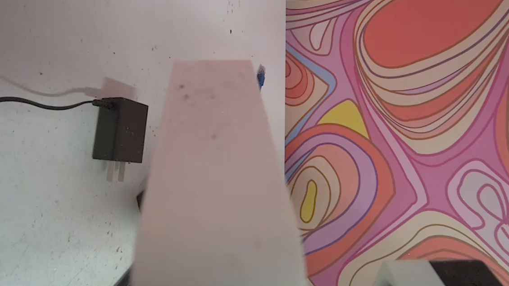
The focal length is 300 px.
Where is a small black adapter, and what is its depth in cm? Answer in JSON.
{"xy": [120, 131], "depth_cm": 24.4}
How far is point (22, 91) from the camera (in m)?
0.204
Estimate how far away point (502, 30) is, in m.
0.603
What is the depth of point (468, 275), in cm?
13.1
